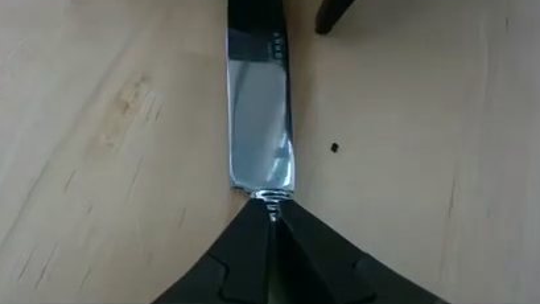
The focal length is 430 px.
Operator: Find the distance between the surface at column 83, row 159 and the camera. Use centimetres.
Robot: Roughly 12.2 centimetres.
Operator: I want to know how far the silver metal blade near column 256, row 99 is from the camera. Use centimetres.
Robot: 12.7 centimetres, roughly.
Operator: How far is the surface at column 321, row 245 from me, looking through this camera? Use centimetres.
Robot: Roughly 7.9 centimetres.
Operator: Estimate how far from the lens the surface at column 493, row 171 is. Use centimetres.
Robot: Maybe 13.1 centimetres.
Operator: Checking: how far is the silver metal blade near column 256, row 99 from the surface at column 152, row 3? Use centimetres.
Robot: Around 5.1 centimetres, point to point.
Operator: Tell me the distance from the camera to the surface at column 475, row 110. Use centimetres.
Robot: 13.7 centimetres from the camera.
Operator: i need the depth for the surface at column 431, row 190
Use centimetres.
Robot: 12.7 centimetres or so.
